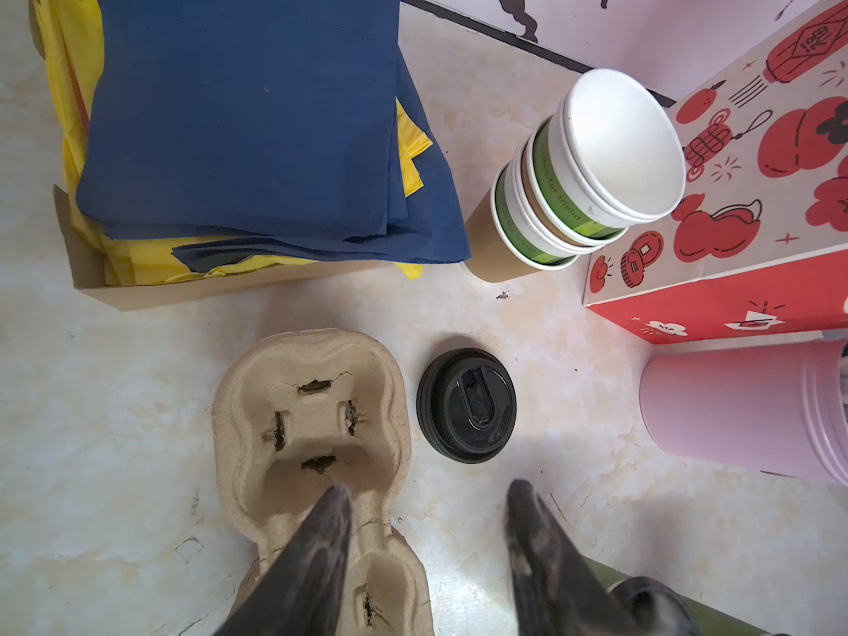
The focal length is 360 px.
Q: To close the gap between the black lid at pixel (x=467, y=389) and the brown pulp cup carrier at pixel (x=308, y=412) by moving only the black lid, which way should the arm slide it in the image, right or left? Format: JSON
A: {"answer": "left"}
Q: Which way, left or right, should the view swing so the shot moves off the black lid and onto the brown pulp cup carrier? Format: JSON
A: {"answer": "left"}
